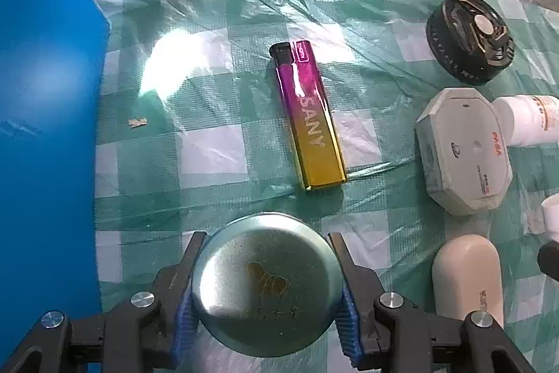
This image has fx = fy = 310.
If a marble started at the black round fan-like disc and rolled straight toward the right edge of the photo, would it cross the photo's centre line? no
To bring the pink-to-gold lighter horizontally closer to the black round fan-like disc, is moving it rightward in the image the wrong way? no
Was the camera aimed too far left to have the blue-sided cardboard box at (11, 131) centred? no
